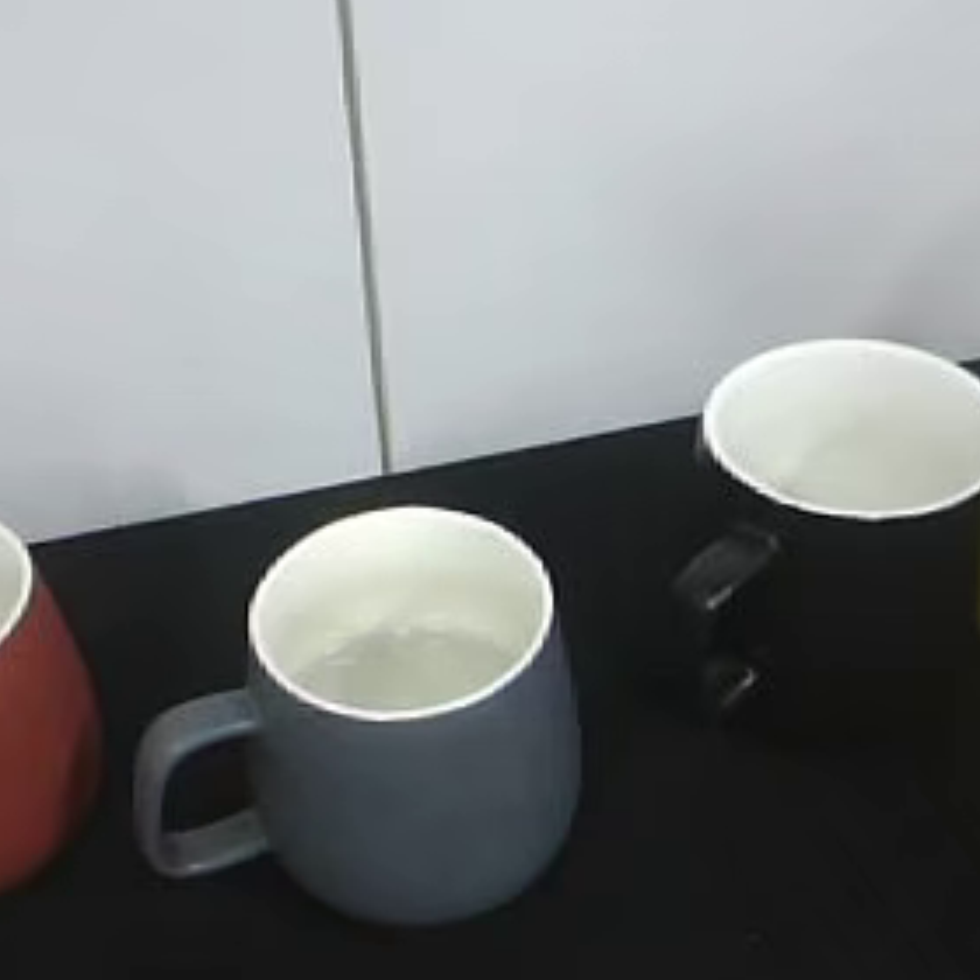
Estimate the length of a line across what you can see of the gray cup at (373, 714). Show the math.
Physical size ~ 11.0 cm
Edge pixels: (330, 906), (420, 510)
Size in the image = sqrt((420 - 330)**2 + (906 - 510)**2) = 406 px
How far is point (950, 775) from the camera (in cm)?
48.8
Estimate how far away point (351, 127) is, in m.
0.541
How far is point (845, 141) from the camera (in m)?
0.578
